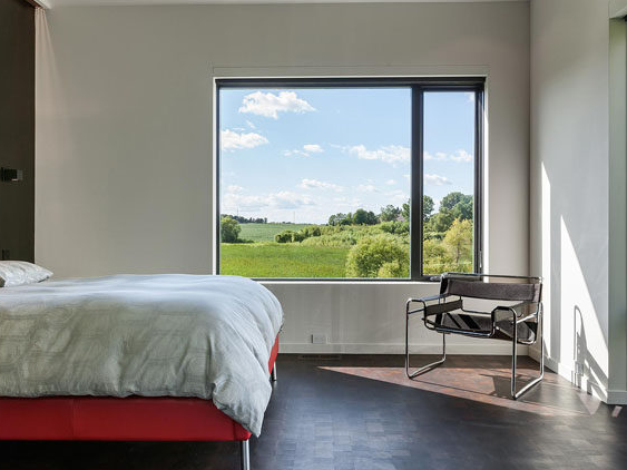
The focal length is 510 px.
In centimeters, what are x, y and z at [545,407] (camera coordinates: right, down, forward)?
(138, 103, 311)

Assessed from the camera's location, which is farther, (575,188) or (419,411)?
(575,188)

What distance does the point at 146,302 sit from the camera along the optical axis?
89.9 inches

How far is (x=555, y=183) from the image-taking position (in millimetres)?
3903

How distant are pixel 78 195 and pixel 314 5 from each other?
264 centimetres

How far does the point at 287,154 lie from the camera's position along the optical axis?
4.66 metres

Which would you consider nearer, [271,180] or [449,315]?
[449,315]

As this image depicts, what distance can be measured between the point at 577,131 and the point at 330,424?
102 inches

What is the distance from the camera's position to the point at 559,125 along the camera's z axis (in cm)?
382

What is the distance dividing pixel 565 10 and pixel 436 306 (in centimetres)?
238

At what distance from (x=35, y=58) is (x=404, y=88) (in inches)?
128

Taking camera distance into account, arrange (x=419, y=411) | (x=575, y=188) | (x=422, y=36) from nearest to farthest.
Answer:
(x=419, y=411)
(x=575, y=188)
(x=422, y=36)

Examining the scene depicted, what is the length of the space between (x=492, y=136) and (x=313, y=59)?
66.3 inches

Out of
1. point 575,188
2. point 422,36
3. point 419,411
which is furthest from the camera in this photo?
point 422,36

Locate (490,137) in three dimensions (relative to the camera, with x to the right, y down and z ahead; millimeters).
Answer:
(1524, -841, 4397)

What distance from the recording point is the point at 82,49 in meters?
4.44

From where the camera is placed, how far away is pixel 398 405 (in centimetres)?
309

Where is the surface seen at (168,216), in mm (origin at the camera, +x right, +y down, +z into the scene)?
(-1261, -162, 4468)

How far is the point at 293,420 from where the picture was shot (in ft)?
9.36

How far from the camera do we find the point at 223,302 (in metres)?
2.39

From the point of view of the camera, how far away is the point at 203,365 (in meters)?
2.12

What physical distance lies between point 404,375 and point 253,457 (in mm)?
1629

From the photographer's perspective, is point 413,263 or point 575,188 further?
point 413,263
